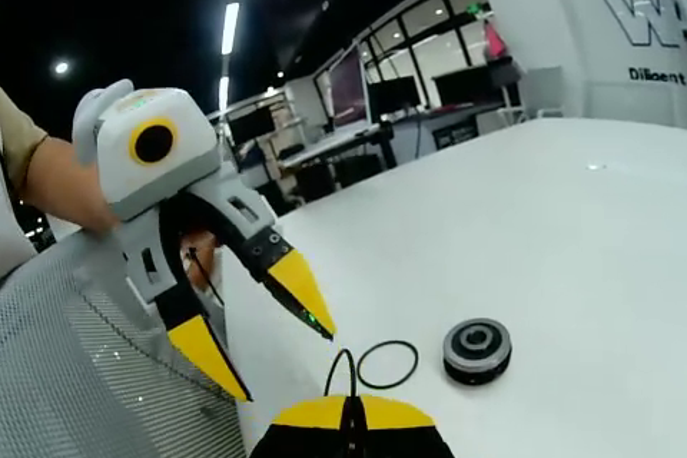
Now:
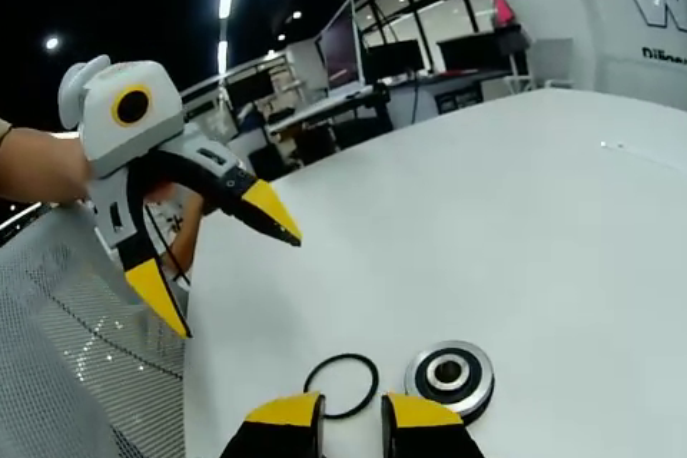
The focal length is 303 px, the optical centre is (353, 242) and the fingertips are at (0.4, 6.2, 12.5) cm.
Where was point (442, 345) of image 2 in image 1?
[470, 321]
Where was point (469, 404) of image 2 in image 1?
[491, 362]
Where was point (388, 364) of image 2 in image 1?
[424, 344]
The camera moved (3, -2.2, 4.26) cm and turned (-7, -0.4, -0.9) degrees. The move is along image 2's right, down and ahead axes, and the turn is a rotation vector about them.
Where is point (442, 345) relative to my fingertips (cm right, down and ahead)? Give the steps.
Match in image 1: (470, 321)
Lens distortion: small
With the camera's turn undone = (470, 321) rotated by (7, 0.4, 0.9) degrees = (469, 284)
Parallax in y = 284 - 345 = -61 px
Pixels from centre = 284 - 242 = 42 px
Depth = (focal length · move down - pixels from centre · move ahead) / parallax = (303 · (-2.2) - 42 · 4.26) / (-61) = (-666.6 - 178.92) / (-61) = -845.52 / (-61) = 13.9 cm
Right of the camera ≈ 4.4 cm
Down from the camera ≈ 5.1 cm
Offset = (right, down, depth) - fingertips = (4.4, 5.1, 13.9) - (0.4, 6.2, 12.5) = (4.0, -1.1, 1.4) cm
Between the fingers? maybe
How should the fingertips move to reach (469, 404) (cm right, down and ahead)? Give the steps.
Match in image 1: (491, 362)
Lens distortion: too large to triangulate
Estimated depth ≈ 10.9 cm
Right of the camera ≈ 5.0 cm
Down from the camera ≈ 6.9 cm
Offset = (right, down, depth) - fingertips = (5.0, 6.9, 10.9) - (0.4, 6.2, 12.5) = (4.6, 0.7, -1.6) cm
Between the fingers? maybe
